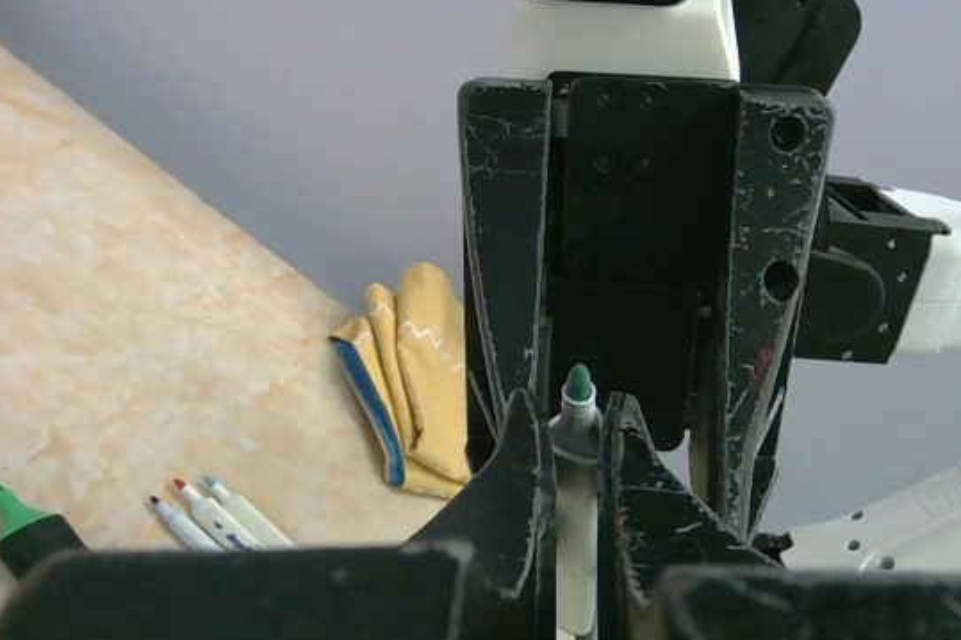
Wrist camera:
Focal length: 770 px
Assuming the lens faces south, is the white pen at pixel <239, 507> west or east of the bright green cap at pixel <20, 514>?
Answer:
West
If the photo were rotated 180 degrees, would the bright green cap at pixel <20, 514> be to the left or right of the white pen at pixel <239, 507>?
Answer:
Right
